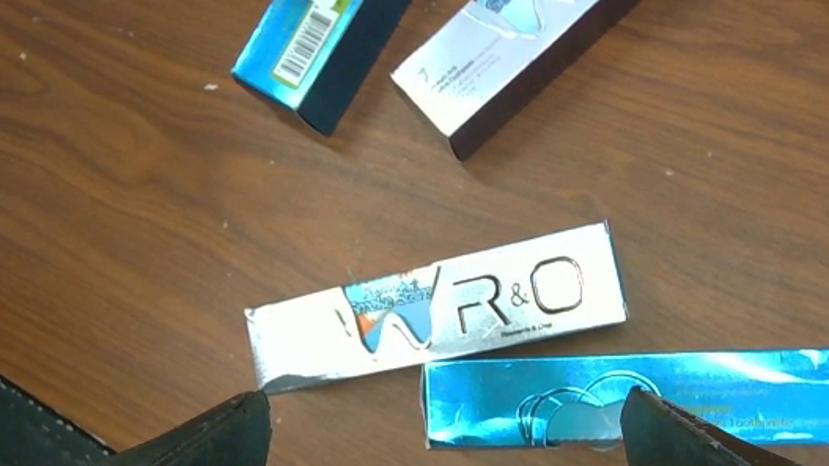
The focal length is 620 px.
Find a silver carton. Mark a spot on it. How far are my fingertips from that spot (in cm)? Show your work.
Where the fingertips would meet: pixel (443, 402), depth ≈ 14.9 cm
Silver carton: pixel (438, 318), depth ≈ 29.6 cm
Ahead = object depth - fingertip depth = 29.6 - 14.9 = 14.7 cm
Right of the fingertips ≈ -0.4 cm
Down from the fingertips ≈ -2.2 cm
Total distance = √(ahead² + right² + down²) = √(14.7² + (-0.4)² + (-2.2)²) = 14.9 cm
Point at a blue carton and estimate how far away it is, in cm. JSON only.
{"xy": [736, 392], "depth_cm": 25.5}
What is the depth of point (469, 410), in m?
0.28
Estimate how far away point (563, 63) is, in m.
0.32
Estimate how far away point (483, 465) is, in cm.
32.5
